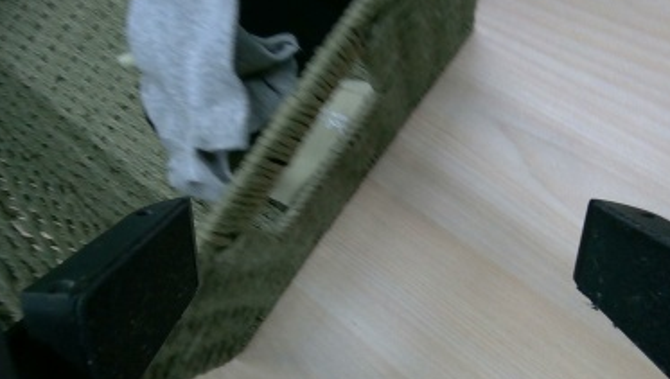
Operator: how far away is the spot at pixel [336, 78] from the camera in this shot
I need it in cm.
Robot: 13.7 centimetres.
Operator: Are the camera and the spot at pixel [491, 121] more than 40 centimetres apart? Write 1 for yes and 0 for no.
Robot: 0
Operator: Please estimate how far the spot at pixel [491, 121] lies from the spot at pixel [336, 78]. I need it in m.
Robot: 0.128 metres.
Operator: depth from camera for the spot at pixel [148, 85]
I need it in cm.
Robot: 22.4 centimetres.
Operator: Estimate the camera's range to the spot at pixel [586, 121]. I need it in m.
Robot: 0.212 metres.
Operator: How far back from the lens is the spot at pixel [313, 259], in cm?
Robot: 24.3 centimetres.
